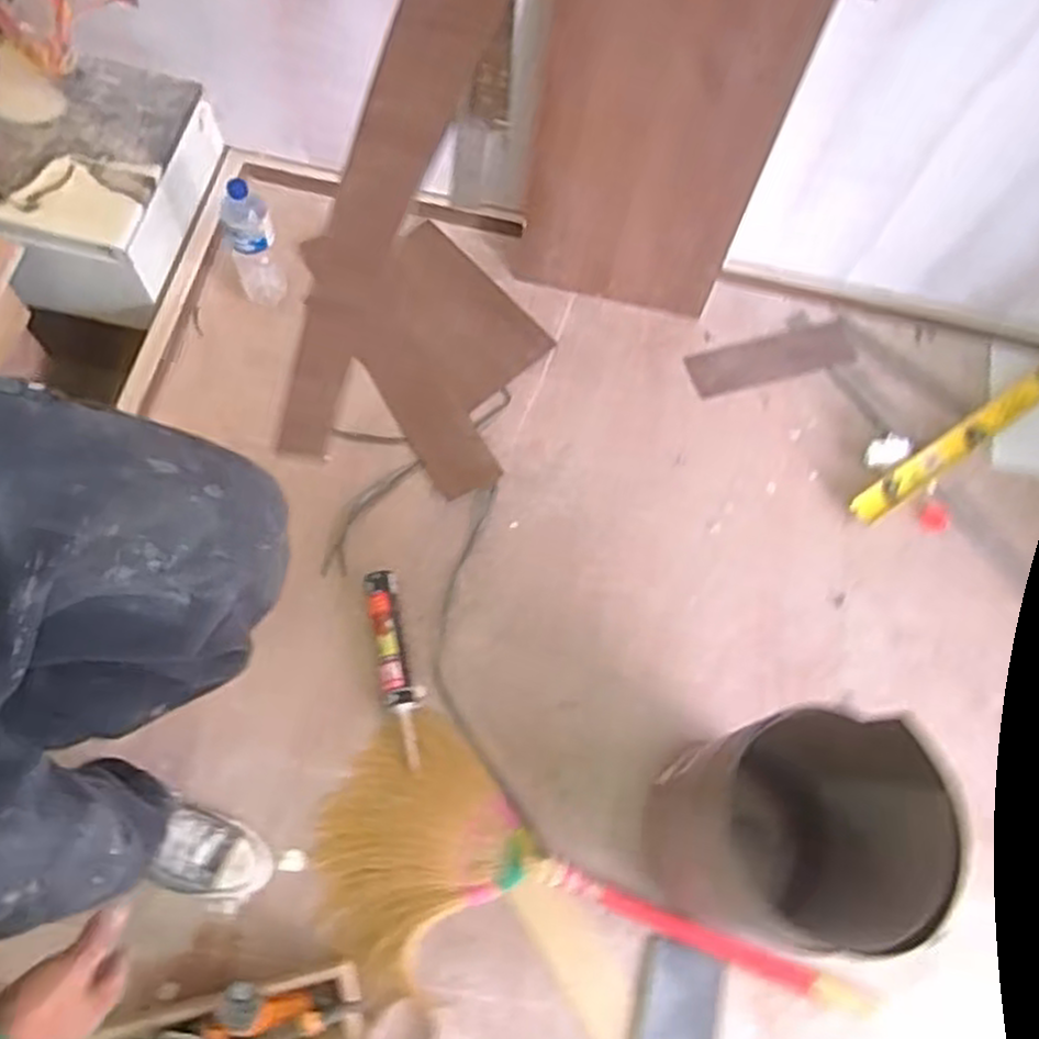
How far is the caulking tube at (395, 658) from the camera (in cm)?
125.1
